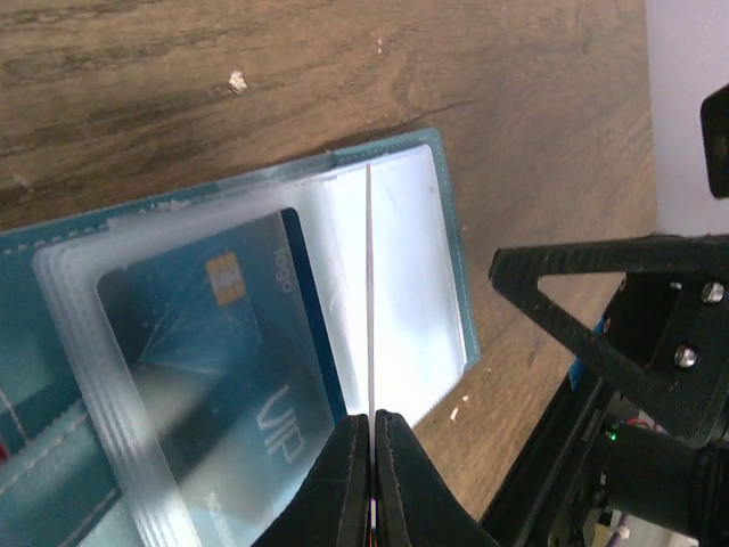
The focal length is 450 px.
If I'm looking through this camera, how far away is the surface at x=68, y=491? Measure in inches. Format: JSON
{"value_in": 3.3}
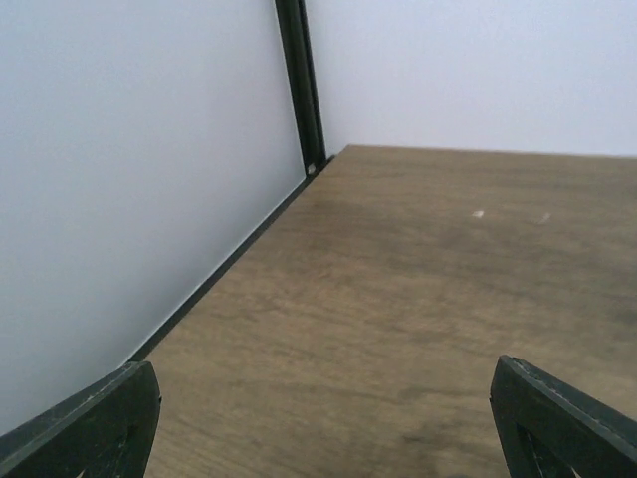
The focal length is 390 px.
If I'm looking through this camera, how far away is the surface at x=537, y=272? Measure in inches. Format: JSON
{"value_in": 12.7}
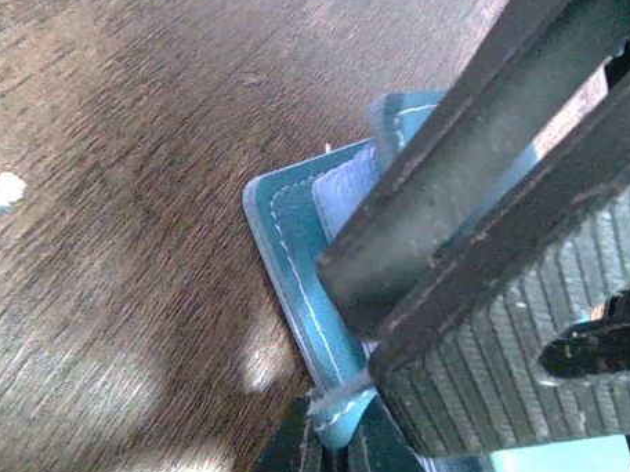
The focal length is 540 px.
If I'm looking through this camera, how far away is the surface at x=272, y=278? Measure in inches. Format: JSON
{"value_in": 3.8}
